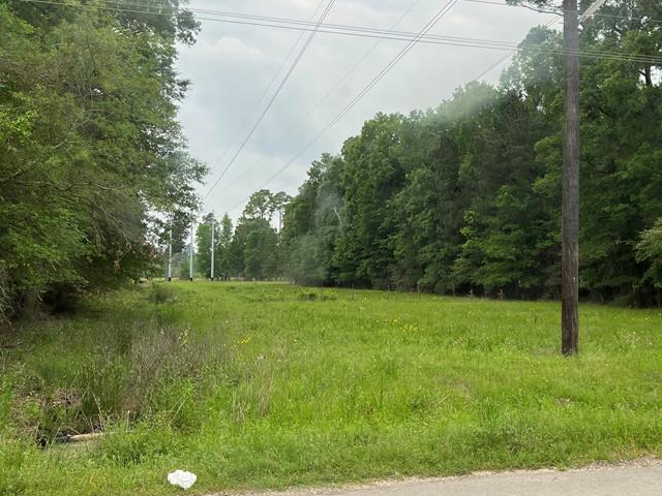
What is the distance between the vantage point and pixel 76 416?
9.39 metres

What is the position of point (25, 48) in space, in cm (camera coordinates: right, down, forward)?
(-561, -372, 1327)

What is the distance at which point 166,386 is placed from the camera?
981 cm

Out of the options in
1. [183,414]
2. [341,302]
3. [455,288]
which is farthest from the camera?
[455,288]

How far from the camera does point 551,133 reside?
1887 inches

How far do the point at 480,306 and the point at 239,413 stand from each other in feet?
98.0

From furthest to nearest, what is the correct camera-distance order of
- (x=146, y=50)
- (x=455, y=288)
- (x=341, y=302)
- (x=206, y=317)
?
(x=455, y=288) > (x=341, y=302) > (x=206, y=317) > (x=146, y=50)

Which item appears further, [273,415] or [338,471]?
[273,415]

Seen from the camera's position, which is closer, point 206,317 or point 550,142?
point 206,317

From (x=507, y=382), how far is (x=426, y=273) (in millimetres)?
56972

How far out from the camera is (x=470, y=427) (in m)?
7.22

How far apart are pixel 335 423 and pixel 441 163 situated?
197 ft

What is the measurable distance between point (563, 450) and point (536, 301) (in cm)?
4360

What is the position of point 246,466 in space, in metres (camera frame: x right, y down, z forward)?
(-0.71, 1.87, 6.27)

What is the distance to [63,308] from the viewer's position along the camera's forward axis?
27.5 meters

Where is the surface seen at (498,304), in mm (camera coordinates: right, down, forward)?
(9917, 3328, 40993)

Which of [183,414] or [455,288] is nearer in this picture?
[183,414]

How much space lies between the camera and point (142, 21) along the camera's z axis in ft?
77.8

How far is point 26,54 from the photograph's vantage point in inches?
512

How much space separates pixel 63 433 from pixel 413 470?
4831mm

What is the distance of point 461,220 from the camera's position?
62.1 m

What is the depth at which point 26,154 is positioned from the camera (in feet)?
38.4

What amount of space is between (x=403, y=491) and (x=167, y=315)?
21.1 meters
